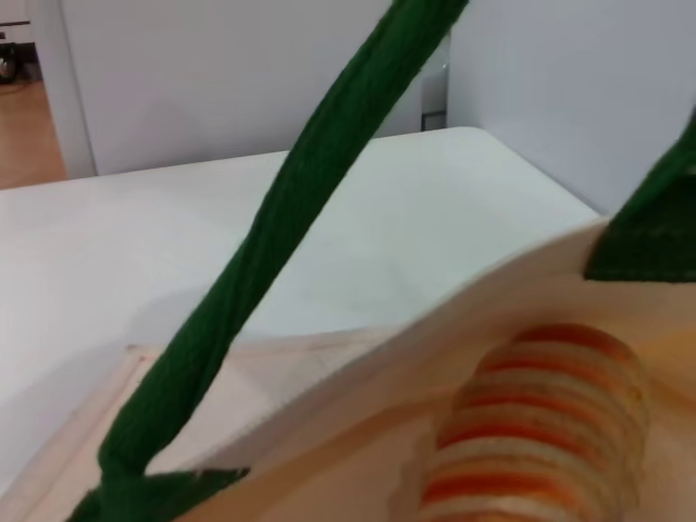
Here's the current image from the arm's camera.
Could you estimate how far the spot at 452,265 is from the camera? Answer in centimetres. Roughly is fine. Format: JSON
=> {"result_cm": 49}
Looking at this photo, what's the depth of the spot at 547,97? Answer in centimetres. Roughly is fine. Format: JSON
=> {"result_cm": 63}
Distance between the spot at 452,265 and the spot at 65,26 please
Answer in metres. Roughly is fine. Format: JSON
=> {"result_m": 0.40}
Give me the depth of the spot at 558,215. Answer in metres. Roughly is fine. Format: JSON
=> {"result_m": 0.56}
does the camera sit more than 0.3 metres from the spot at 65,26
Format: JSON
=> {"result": true}
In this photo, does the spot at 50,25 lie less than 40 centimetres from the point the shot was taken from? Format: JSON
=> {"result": false}
